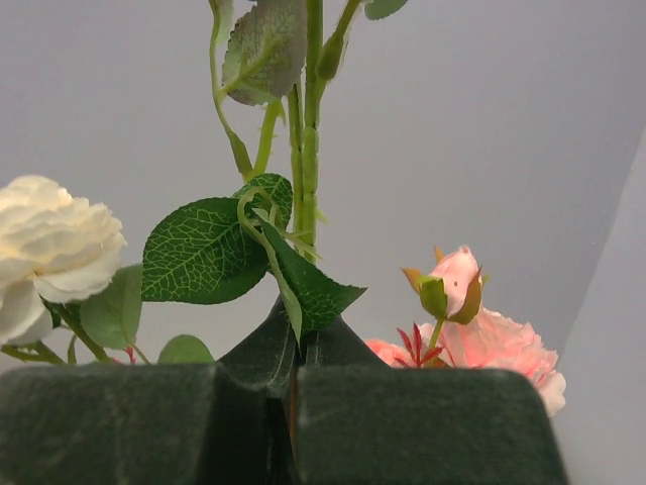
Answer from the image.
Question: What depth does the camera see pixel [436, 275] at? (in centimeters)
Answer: 17.1 cm.

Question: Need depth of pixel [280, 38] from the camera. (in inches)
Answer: 3.5 in.

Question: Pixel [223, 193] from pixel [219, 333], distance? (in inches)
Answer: 8.2 in.

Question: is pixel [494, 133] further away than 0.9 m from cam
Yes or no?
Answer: No.

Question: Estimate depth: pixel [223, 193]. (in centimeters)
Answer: 46.6 cm.

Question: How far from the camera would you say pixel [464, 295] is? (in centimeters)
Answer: 16.6 cm.

